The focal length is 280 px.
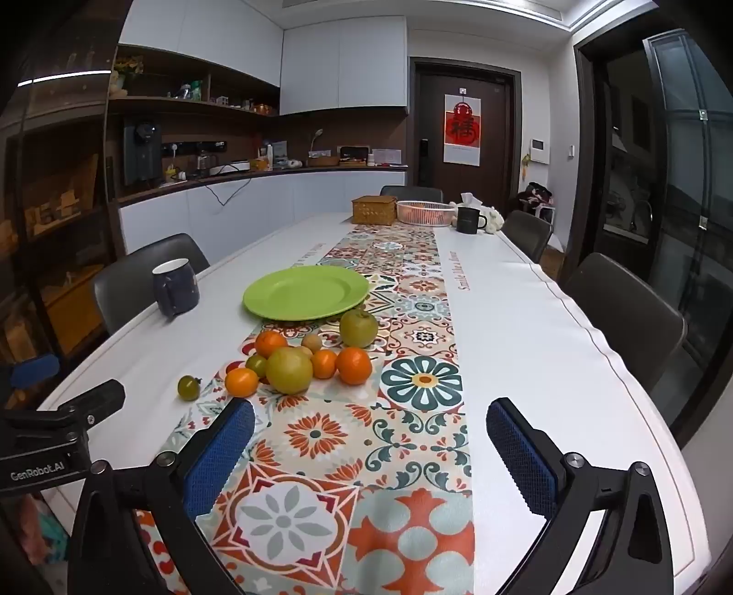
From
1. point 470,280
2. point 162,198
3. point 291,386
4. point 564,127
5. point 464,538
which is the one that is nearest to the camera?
point 464,538

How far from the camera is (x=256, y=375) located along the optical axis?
28.2cm

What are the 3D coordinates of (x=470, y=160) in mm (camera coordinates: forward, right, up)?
(2135, 885, 1380)

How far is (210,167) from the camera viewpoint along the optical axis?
1427 millimetres

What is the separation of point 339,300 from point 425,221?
74.2 centimetres

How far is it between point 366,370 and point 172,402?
0.232 m

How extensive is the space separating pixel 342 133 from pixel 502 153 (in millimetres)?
1427

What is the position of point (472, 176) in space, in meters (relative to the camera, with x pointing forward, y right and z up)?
(2.201, 0.912, 1.246)

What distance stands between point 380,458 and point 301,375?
0.111m

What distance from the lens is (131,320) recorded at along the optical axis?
1.329ft

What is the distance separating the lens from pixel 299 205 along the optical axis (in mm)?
2128

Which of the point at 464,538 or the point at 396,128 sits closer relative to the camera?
the point at 464,538

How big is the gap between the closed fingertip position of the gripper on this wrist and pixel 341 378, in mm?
173

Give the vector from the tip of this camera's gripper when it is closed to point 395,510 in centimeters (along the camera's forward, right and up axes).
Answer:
(4.7, 1.7, -11.1)

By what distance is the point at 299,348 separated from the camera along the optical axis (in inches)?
12.39

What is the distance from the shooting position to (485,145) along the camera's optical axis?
2035 millimetres

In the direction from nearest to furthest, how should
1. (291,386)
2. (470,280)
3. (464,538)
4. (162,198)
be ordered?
1. (464,538)
2. (291,386)
3. (470,280)
4. (162,198)

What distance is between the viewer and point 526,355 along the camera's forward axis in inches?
13.64

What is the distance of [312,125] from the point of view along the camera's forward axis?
2023 millimetres

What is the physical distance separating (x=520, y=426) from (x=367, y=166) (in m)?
2.227

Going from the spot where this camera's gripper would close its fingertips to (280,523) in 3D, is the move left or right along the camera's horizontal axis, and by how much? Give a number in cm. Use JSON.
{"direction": "left", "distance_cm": 6.9}

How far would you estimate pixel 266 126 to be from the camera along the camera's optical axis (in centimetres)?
204.2

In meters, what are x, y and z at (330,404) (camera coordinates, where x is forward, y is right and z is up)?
(0.276, -0.041, -0.090)

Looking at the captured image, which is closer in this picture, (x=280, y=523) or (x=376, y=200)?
(x=280, y=523)

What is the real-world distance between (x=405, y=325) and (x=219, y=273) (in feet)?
1.585

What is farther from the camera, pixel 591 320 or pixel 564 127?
pixel 564 127

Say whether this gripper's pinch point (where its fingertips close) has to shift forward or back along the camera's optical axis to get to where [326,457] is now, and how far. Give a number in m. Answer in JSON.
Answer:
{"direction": "forward", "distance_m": 0.091}
